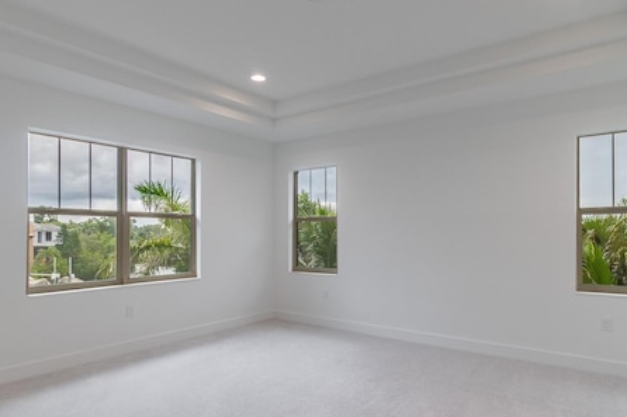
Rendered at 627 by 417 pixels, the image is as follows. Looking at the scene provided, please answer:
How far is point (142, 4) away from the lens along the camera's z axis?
3089 millimetres

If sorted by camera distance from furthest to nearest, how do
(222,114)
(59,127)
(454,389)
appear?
(222,114), (59,127), (454,389)

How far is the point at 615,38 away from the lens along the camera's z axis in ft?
10.2

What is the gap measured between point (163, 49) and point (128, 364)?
9.50 ft

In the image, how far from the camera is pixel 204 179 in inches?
212

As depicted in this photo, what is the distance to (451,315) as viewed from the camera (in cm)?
448

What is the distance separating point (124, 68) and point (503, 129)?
3.61 metres

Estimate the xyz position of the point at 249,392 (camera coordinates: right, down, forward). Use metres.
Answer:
(-0.50, 1.45, 3.31)

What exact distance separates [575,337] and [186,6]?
4.23 meters

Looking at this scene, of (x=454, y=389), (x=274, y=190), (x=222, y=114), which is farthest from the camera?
(x=274, y=190)

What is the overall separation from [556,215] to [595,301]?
85 centimetres

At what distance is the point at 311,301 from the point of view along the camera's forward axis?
574 centimetres

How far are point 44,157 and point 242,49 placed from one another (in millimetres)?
2141

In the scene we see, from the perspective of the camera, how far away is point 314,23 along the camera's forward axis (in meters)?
3.28

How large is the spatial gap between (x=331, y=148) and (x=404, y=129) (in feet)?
3.50

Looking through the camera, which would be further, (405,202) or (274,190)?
(274,190)

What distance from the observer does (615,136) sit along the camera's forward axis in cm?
382

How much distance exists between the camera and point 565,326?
3770 mm

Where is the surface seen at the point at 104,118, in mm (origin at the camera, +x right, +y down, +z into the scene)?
(-2055, -881, 4430)

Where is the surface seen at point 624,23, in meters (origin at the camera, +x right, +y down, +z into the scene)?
(2.25, -1.33, 3.00)

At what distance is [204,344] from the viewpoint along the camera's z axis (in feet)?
15.5

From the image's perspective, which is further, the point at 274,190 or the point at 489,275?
the point at 274,190
